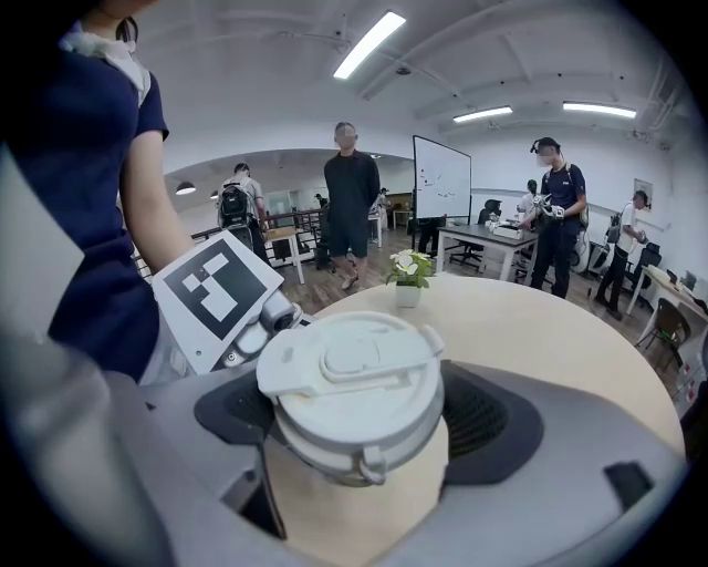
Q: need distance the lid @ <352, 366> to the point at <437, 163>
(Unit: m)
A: My estimate is 2.210 metres.
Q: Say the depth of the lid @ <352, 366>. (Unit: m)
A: It's about 0.051 metres away.
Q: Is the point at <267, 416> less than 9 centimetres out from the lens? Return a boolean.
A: True
